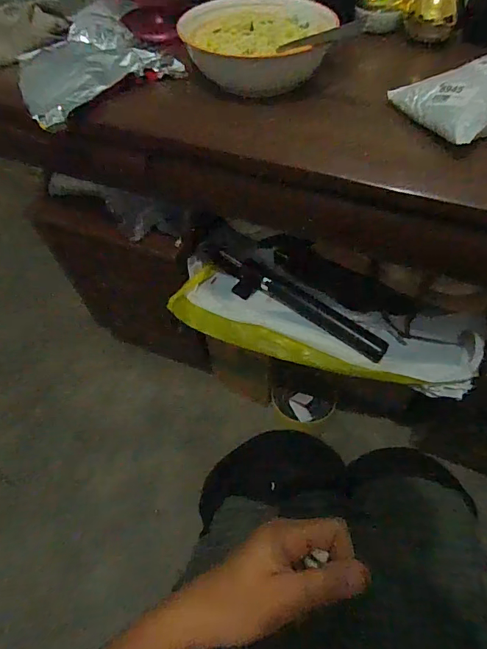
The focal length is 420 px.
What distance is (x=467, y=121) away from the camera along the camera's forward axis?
1.270 feet

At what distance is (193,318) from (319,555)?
47.9cm

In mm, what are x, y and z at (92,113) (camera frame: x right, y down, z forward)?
(-185, -258, 517)

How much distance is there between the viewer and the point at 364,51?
1.998 feet

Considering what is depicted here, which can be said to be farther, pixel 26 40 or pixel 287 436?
pixel 26 40

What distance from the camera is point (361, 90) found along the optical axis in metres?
0.643

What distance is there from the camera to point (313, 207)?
655 mm

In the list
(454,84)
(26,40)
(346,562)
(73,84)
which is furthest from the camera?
(26,40)

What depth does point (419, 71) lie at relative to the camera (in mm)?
593

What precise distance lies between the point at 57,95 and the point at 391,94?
1.255 ft

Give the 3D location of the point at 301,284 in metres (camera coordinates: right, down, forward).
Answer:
(0.096, -0.067, 0.694)

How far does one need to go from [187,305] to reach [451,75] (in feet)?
1.540

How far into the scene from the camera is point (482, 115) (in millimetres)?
389

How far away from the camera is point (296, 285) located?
2.284 feet

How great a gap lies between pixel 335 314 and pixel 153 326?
1.474 ft

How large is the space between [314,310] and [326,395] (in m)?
0.276

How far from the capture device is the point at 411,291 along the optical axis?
0.616 meters

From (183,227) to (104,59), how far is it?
0.244 meters

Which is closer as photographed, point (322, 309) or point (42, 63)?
point (42, 63)

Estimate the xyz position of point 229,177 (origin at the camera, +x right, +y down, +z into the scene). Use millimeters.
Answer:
(-22, -229, 654)

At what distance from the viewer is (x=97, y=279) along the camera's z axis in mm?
916

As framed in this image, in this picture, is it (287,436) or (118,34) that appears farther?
(118,34)

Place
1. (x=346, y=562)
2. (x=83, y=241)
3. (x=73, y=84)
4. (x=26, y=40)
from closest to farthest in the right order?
1. (x=346, y=562)
2. (x=73, y=84)
3. (x=26, y=40)
4. (x=83, y=241)
